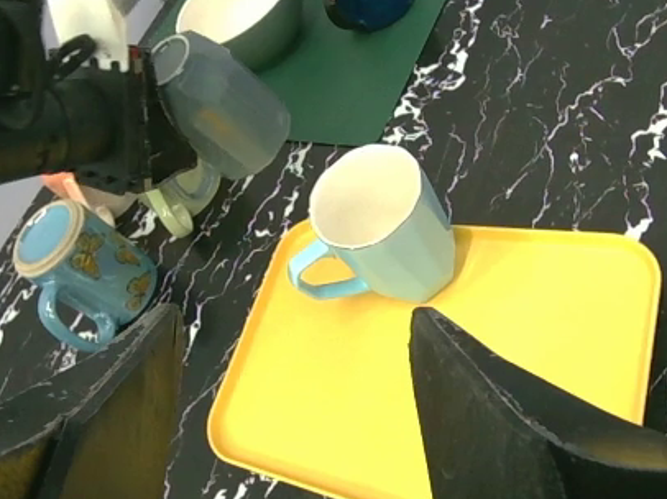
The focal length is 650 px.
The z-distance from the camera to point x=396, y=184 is 423mm.
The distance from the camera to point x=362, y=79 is 662mm.
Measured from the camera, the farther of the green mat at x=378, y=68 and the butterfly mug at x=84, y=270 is the green mat.
